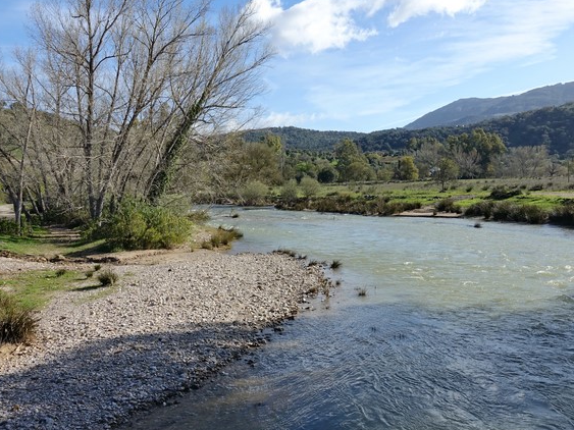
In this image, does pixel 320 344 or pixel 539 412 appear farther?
pixel 320 344

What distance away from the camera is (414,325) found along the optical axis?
10.4 meters

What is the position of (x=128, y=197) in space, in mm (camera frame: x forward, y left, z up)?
(23180, 7681, 895)

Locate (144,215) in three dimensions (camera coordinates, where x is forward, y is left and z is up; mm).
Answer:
(21777, 6525, -7)

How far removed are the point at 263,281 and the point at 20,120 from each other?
64.8 feet

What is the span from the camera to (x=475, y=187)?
53422mm

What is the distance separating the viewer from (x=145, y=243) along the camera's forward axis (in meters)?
21.1

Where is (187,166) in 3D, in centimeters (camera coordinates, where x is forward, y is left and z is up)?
(2605, 551, 273)

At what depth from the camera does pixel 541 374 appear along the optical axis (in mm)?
7464

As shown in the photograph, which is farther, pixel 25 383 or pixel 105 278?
pixel 105 278

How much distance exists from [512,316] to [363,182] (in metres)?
69.3

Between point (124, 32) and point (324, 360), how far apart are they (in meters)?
20.4

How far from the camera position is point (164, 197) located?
2461 centimetres

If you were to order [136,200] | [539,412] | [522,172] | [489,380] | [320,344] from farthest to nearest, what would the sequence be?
[522,172] → [136,200] → [320,344] → [489,380] → [539,412]

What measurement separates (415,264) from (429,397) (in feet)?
36.2

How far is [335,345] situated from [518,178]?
66348 millimetres

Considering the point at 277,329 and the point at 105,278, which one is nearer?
the point at 277,329

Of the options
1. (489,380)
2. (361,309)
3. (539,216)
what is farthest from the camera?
(539,216)

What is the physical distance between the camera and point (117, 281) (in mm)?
14264

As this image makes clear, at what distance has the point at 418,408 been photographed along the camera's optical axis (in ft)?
22.0

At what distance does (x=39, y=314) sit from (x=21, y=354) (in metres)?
2.34

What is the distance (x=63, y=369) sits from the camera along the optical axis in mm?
7844

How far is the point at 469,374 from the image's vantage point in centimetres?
768
